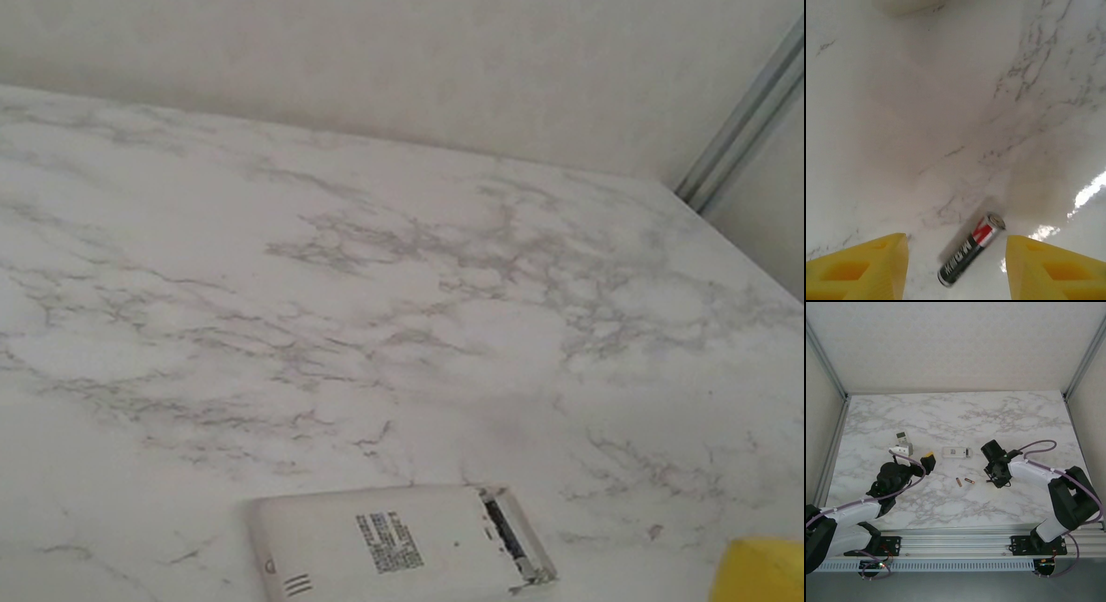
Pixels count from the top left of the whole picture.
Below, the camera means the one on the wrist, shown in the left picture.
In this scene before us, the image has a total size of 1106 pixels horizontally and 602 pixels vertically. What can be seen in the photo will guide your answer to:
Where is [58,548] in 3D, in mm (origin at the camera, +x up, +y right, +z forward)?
(-85, -118, 238)

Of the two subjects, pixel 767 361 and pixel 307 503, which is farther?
pixel 767 361

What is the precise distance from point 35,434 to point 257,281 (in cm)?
16.2

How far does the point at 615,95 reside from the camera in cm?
73.6

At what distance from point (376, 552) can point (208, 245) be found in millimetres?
214

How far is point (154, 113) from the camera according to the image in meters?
0.512

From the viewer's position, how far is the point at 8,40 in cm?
46.0

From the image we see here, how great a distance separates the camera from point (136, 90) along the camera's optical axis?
20.48 inches

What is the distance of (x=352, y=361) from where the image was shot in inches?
15.15

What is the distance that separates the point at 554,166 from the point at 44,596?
2.108 feet

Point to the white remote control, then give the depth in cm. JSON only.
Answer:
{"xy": [389, 557], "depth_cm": 27.3}

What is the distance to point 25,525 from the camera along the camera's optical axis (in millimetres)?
239

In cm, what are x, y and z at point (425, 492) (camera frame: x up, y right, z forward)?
(-8.2, 1.0, 30.9)

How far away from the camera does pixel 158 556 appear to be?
0.252 meters

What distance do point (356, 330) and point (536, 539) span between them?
0.149 m

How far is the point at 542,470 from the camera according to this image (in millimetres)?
379

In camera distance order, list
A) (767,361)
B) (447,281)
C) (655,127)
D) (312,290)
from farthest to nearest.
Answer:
(655,127) → (767,361) → (447,281) → (312,290)

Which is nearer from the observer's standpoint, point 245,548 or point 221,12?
point 245,548
